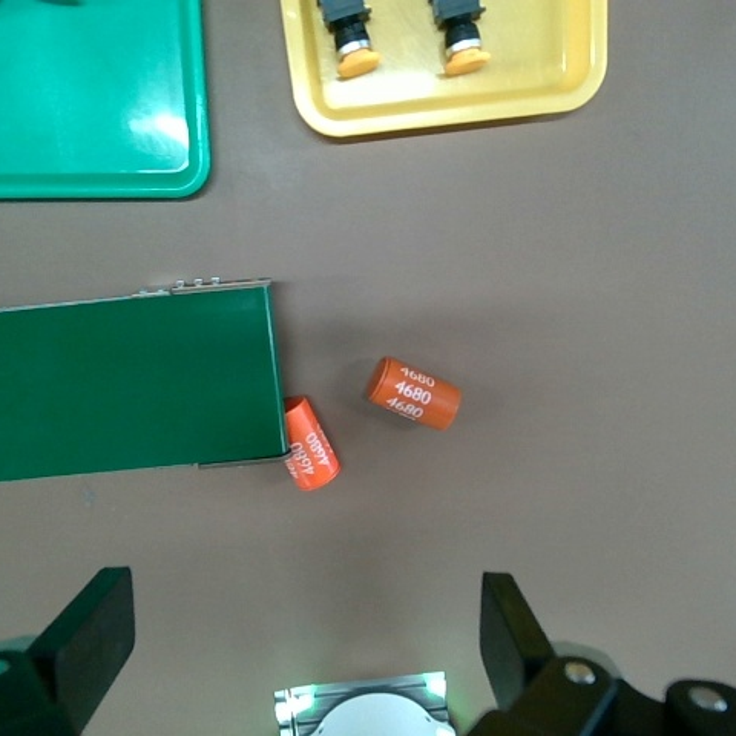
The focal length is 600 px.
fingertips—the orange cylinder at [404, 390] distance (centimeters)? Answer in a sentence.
Distance from the claw tips to the orange cylinder at [404, 390] is estimated at 38.9 centimeters.

